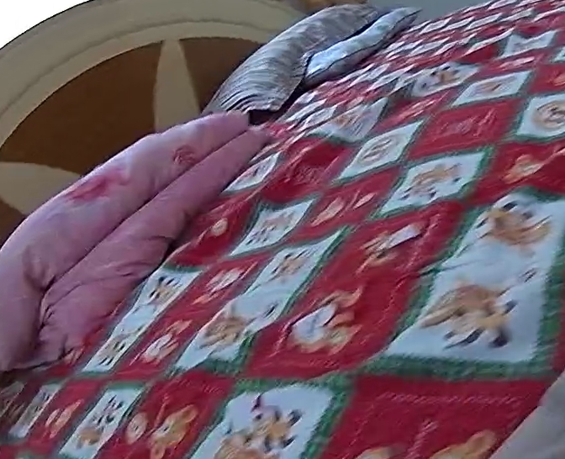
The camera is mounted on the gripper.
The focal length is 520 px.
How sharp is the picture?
Somewhat soft and blurry
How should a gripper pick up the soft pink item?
Pinch a fold and lift gently
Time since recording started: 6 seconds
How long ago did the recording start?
The recording started 6 seconds ago.
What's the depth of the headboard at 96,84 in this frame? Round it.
1.2 m
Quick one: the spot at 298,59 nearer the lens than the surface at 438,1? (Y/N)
Y
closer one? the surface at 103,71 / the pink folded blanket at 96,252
the pink folded blanket at 96,252
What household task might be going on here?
Possibly making or tidying a bed
